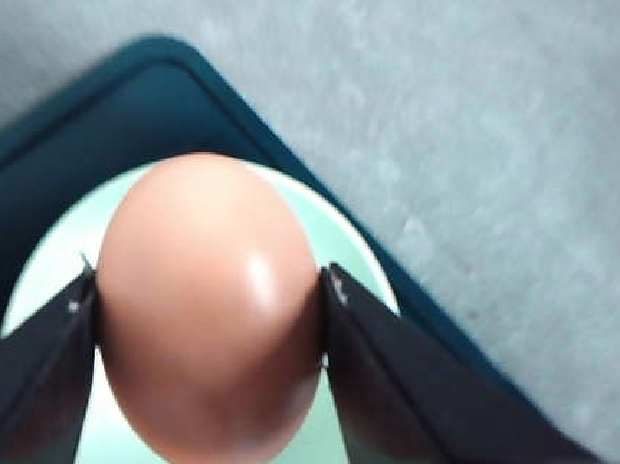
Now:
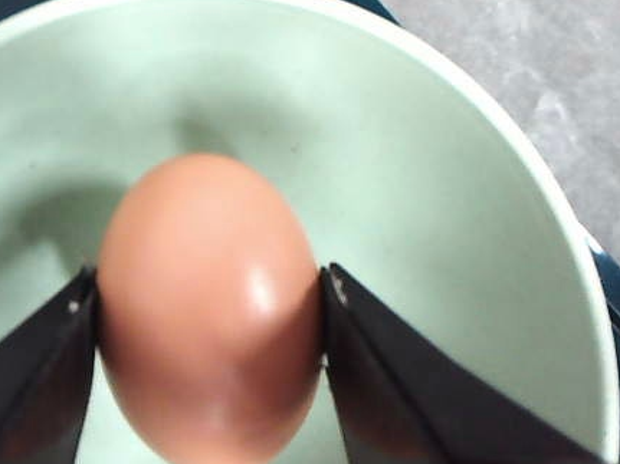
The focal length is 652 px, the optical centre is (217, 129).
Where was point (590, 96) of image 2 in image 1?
[439, 221]
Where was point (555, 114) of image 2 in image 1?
[417, 231]
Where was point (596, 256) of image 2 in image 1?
[445, 317]
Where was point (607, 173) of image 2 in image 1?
[451, 268]
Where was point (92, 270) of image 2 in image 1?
on the gripper
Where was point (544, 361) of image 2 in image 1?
hidden
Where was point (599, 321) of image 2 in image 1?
hidden
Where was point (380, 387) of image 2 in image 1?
on the gripper
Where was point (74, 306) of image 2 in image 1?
on the gripper
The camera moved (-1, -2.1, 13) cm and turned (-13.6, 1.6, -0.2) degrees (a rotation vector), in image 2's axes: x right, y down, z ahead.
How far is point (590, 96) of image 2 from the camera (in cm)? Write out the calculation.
In image 1: (439, 221)
Lens distortion: small
Without the rotation = (439, 221) rotated by (13.6, -1.6, 0.2) degrees = (418, 66)
Disparity in x = 418 - 590 = -172 px
Pixels from centre = 418 - 217 = 201 px
Depth = (focal length * move right - pixels from centre * move ahead) / disparity = (652 * (-1) - 201 * 13) / (-172) = (-652 - 2613) / (-172) = -3265 / (-172) = 19.0 cm
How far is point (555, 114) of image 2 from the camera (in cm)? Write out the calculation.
In image 1: (417, 231)
Lens distortion: small
Without the rotation = (417, 231) rotated by (13.6, -1.6, 0.2) degrees = (395, 76)
Disparity in x = 395 - 555 = -160 px
Pixels from centre = 395 - 217 = 178 px
Depth = (focal length * move right - pixels from centre * move ahead) / disparity = (652 * (-1) - 178 * 13) / (-160) = (-652 - 2314) / (-160) = -2966 / (-160) = 18.5 cm
